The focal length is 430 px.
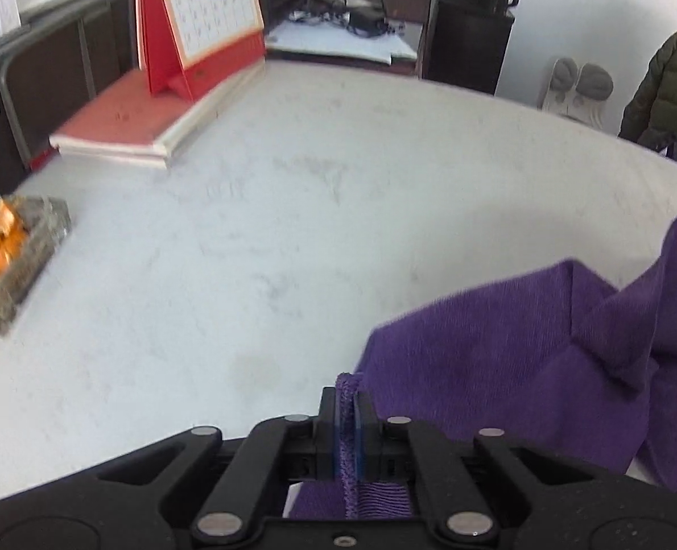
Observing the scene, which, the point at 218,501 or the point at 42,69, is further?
the point at 42,69

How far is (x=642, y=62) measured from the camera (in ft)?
4.723

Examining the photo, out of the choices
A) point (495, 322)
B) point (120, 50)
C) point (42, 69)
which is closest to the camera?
point (495, 322)

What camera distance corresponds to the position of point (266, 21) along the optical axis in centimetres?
69.1

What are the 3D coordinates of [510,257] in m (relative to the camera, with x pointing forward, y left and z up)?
(0.343, -0.147, 0.016)

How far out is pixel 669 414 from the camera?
238mm

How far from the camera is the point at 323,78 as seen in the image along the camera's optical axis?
55.4 cm

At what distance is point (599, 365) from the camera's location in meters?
0.248

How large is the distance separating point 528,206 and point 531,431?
0.241 m

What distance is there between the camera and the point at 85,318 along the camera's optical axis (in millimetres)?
285

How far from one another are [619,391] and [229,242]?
31.8cm

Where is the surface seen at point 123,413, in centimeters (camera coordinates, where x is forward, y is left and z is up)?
(24.0, 14.1, -8.8)

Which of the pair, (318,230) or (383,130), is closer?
(318,230)

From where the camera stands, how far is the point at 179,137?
0.403 m

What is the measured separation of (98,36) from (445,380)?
56.0cm

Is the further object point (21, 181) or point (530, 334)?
point (21, 181)

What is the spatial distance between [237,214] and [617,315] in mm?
311

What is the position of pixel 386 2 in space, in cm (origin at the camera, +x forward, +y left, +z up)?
(99.4, -12.6, 75.7)

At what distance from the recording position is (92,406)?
24.0 cm

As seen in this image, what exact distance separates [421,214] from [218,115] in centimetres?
27.8

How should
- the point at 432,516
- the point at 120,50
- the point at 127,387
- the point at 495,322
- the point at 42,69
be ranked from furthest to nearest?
the point at 120,50, the point at 42,69, the point at 495,322, the point at 127,387, the point at 432,516

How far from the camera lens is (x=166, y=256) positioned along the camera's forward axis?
329 millimetres

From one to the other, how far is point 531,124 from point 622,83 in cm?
168.5
